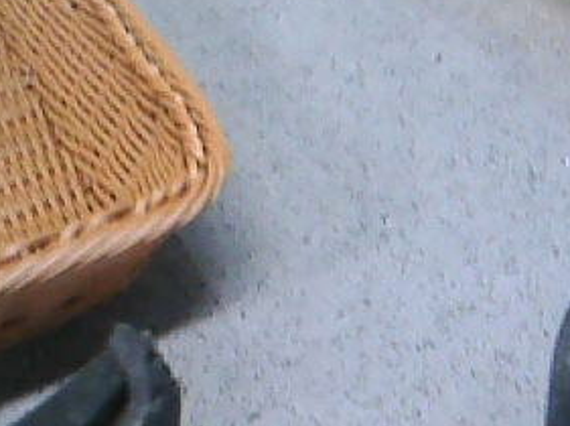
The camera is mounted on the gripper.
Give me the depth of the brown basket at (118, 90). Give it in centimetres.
about 38 centimetres
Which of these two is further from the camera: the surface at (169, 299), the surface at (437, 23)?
the surface at (437, 23)
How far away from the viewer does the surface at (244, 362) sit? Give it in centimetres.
about 35 centimetres
